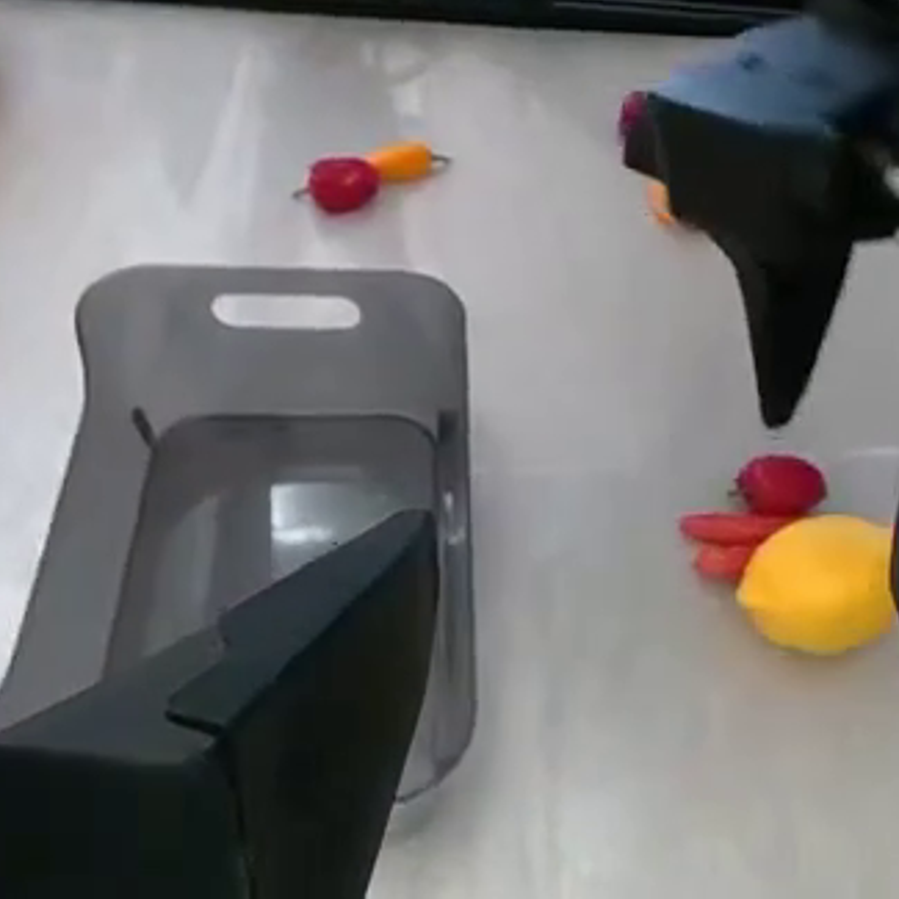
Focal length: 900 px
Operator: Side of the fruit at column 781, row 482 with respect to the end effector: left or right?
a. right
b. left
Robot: a
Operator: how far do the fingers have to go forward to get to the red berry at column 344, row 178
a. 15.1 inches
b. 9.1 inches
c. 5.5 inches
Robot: a
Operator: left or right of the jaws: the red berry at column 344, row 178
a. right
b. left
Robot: b
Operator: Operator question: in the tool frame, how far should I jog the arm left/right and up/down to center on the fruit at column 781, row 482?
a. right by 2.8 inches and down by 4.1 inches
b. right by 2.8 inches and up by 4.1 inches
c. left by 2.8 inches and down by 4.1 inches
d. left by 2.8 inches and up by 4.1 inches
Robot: a
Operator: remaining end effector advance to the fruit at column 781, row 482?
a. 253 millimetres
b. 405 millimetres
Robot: a
